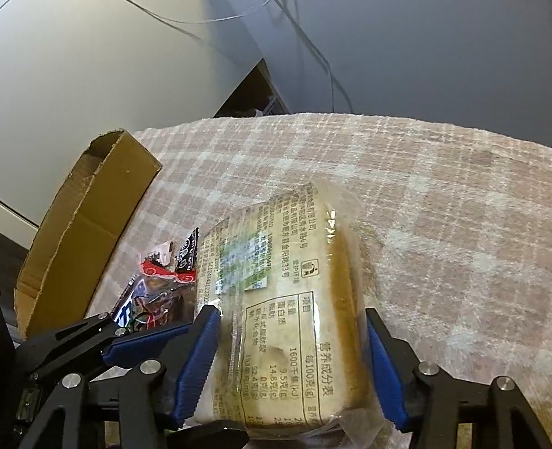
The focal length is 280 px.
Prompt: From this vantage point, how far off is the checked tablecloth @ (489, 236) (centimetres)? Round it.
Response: about 11 cm

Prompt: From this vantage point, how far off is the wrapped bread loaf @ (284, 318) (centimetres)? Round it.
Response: about 10 cm

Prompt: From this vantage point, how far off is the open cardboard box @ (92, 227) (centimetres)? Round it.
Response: about 24 cm

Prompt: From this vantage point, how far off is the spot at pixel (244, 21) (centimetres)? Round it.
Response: about 56 cm

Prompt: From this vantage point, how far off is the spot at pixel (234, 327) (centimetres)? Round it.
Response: about 11 cm

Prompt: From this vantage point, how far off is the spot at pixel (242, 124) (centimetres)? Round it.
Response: about 26 cm

